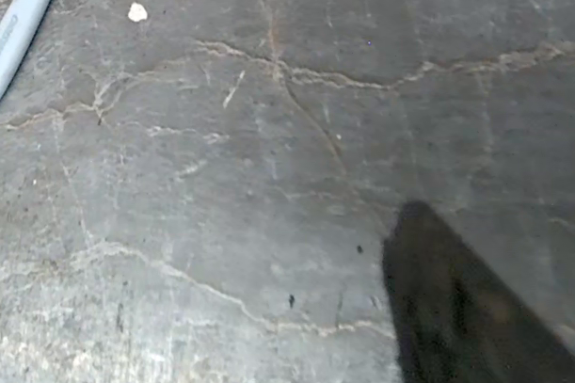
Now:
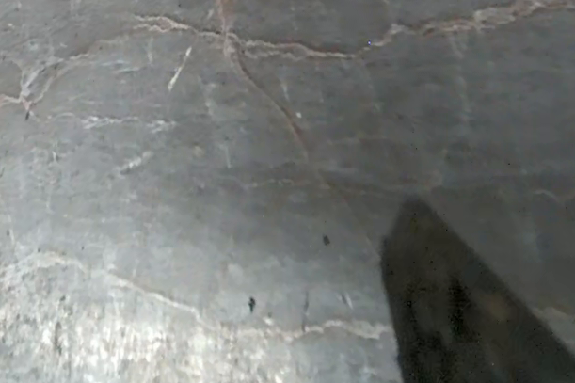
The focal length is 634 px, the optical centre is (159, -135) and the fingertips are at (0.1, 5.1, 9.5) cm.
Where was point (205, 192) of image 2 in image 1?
[253, 199]
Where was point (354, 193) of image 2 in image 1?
[385, 209]
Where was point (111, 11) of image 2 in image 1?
[175, 35]
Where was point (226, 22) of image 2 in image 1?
[276, 50]
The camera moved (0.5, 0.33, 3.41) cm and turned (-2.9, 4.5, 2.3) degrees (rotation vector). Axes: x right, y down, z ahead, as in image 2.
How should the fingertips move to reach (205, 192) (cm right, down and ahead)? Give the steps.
In image 1: (253, 199)
Lens distortion: small
With the camera's turn undone = (253, 199) rotated by (2.9, -4.5, -2.3) degrees = (213, 153)
Shift in y = 153 - 192 = -39 px
Pixels from centre = 153 - (-135) = 288 px
Depth = (focal length * move down - pixels from centre * move ahead) / shift = (634 * 0.33 - 288 * 3.41) / (-39) = (209.22 - 982.08) / (-39) = -772.86 / (-39) = 19.8 cm
Right of the camera ~ 1.5 cm
Down from the camera ~ 9.5 cm
Offset = (right, down, depth) - fingertips = (1.5, 9.5, 19.8) - (0.1, 5.1, 9.5) = (1.4, 4.4, 10.3) cm
Would closing now pinch that exact spot? no
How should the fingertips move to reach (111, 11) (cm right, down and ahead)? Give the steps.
In image 1: (175, 35)
Lens distortion: small
With the camera's turn undone = (175, 35) rotated by (2.9, -4.5, -2.3) degrees = (131, 1)
Shift in x = 131 - 111 = 20 px
Pixels from centre = 131 - 159 = -28 px
Depth = (focal length * move right - pixels from centre * move ahead) / shift = (634 * 0.5 - (-28) * 3.41) / 20 = (317 - (-95.48)) / 20 = 412.48 / 20 = 20.6 cm
Right of the camera ~ -1.6 cm
Down from the camera ~ 4.4 cm
Offset = (right, down, depth) - fingertips = (-1.6, 4.4, 20.6) - (0.1, 5.1, 9.5) = (-1.7, -0.7, 11.1) cm
Would closing now pinch that exact spot? no
